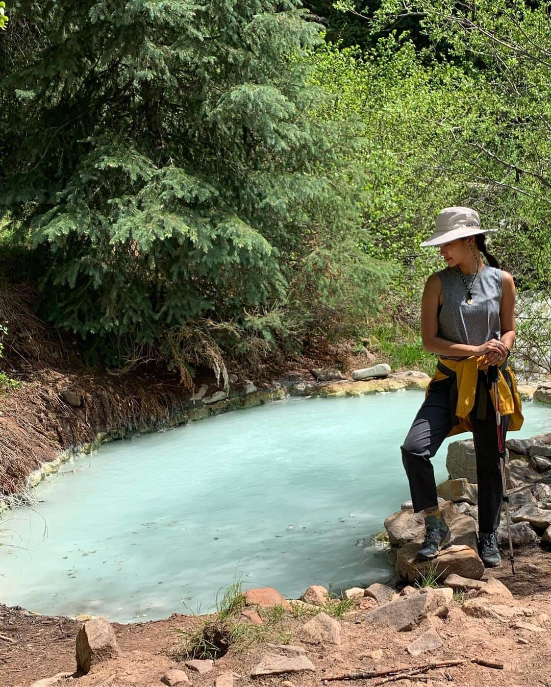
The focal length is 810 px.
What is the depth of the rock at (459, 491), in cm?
594.5
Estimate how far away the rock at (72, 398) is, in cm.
903.1
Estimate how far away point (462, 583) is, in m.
3.93
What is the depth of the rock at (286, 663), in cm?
303.1
